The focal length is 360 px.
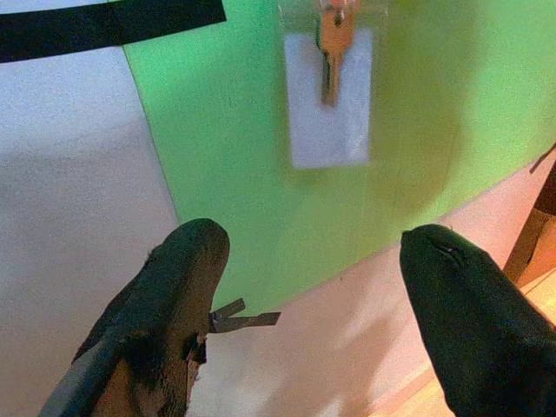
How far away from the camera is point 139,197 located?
20.1 centimetres

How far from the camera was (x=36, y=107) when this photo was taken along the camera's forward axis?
0.496 ft

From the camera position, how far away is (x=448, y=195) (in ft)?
1.306

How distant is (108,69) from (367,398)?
2.391 ft

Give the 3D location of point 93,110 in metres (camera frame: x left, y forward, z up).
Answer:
(0.088, 0.165, 0.045)

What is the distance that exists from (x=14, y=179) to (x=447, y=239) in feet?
0.590

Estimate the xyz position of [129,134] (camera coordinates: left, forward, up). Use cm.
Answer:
(7.7, 17.9, 3.7)

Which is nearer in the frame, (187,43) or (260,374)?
(187,43)

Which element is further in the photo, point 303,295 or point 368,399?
point 368,399

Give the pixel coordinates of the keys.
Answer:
[334, 48]

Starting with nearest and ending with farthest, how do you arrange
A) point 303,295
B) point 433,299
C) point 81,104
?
point 433,299, point 81,104, point 303,295

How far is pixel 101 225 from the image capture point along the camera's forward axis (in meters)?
0.196

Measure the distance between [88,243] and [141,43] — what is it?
11.1 cm

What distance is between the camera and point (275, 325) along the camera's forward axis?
0.346 metres

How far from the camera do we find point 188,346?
0.073 metres

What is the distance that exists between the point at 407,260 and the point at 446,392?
0.034 meters

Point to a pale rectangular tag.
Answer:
(328,109)

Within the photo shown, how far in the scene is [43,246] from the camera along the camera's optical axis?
0.184 meters

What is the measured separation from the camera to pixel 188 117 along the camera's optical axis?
0.191 meters
